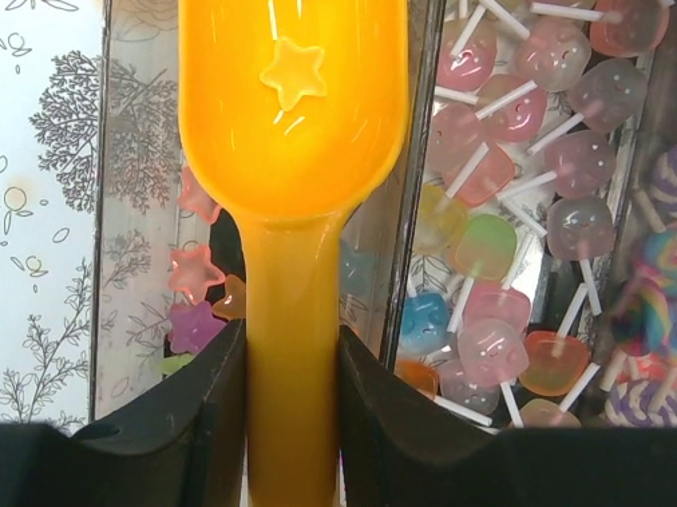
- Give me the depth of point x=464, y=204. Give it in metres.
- ~0.180 metres
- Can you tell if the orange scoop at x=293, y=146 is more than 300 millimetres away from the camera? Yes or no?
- No
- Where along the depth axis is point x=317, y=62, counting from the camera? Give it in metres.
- ~0.123 metres
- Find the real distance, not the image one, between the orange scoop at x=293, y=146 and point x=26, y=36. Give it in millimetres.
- ~132 millimetres
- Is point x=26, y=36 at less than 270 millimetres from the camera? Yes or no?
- Yes
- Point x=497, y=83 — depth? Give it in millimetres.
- ~175 millimetres
